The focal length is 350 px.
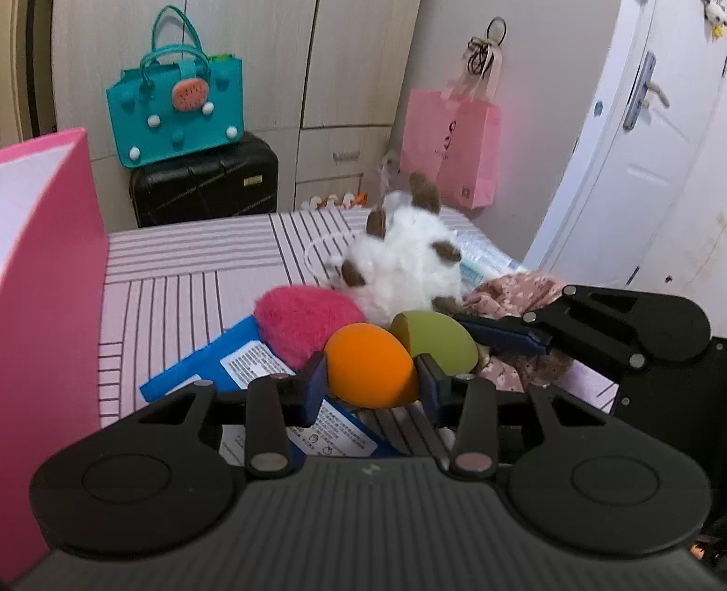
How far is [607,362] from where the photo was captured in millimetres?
129

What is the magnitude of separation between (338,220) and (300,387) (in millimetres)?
250

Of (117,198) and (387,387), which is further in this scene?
(117,198)

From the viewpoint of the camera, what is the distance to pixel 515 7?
56.5cm

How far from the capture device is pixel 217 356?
0.181 metres

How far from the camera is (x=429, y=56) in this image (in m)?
0.870

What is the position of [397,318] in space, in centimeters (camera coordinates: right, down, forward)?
(1.8, 1.2, 18.4)

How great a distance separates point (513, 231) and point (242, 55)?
81.6cm

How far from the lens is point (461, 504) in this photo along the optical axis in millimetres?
50

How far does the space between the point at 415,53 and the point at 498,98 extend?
40.3 centimetres

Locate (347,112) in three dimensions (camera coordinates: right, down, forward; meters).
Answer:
(-0.052, -0.564, 0.978)

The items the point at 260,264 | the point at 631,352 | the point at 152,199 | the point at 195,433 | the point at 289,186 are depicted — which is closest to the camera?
the point at 195,433

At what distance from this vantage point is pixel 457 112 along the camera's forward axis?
76.6cm

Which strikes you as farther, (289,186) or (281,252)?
(289,186)

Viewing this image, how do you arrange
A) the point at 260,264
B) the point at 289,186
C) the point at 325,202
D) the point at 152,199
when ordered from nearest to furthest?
the point at 260,264 < the point at 152,199 < the point at 289,186 < the point at 325,202

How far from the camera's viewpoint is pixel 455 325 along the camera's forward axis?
18.4cm

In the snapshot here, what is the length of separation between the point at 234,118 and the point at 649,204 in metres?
1.284

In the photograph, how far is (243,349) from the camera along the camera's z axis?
188mm

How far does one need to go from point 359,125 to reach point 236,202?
51.9 centimetres

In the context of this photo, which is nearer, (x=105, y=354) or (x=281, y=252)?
(x=105, y=354)

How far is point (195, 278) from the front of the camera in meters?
0.244

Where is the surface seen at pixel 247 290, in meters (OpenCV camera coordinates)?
(-0.085, -0.004, 0.246)

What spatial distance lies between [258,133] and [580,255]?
99.2cm
